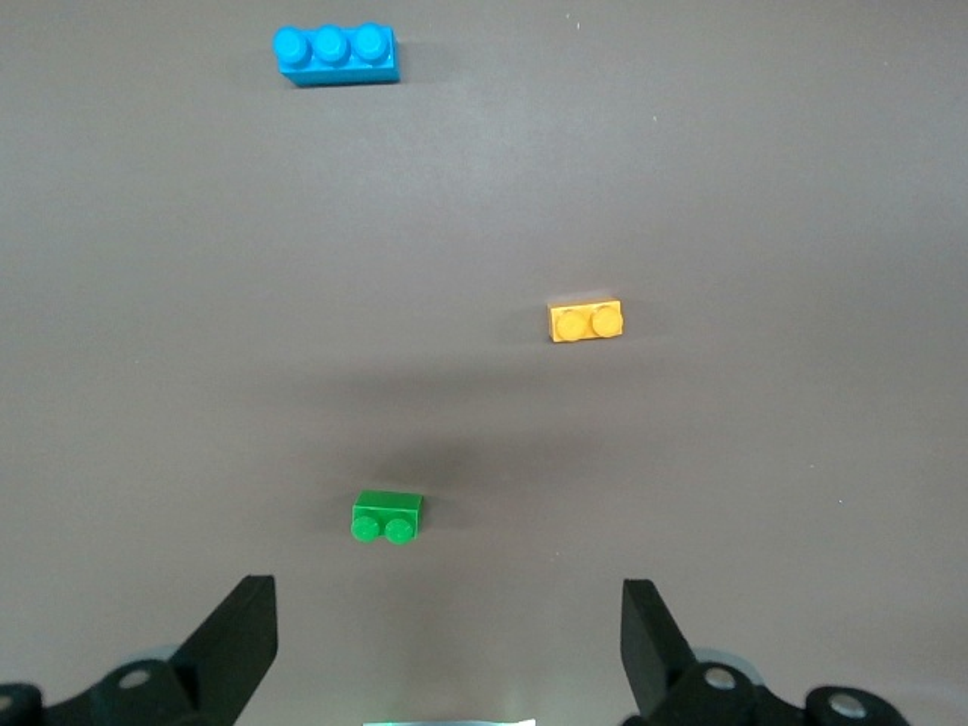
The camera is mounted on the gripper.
<question>In the camera on the hand, the yellow block is how much up or down from the gripper center line, in millimeters? Just the number. Use signs: + is down.</question>
<answer>-73</answer>
<question>I'm aiming for the green two-stud brick: left or right from here?</question>
<answer>left</answer>
<question>left or right of the gripper, the yellow block?</question>
<answer>right</answer>
